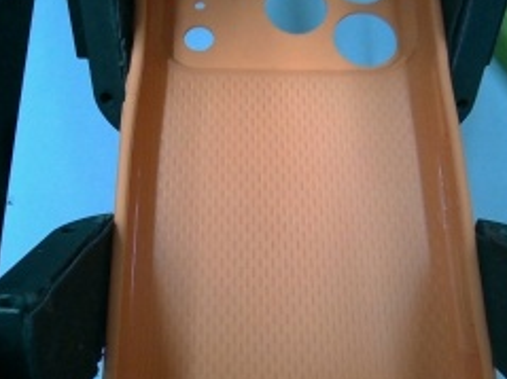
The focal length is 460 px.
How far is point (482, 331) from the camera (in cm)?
8.1
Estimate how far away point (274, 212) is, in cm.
9.2
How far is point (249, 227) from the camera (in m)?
0.091
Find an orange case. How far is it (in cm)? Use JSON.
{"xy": [298, 350], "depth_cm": 8.4}
